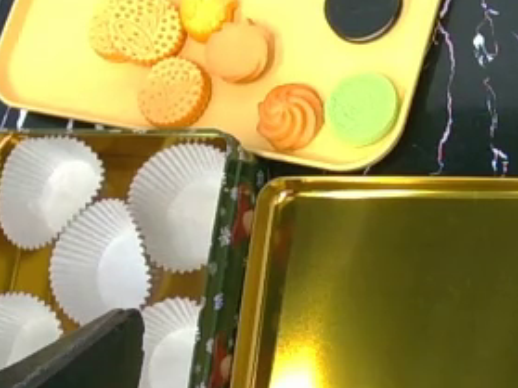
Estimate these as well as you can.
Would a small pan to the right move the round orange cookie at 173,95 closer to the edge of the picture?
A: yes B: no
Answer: A
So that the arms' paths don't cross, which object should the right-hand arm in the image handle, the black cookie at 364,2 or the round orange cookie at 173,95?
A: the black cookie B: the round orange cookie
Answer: A
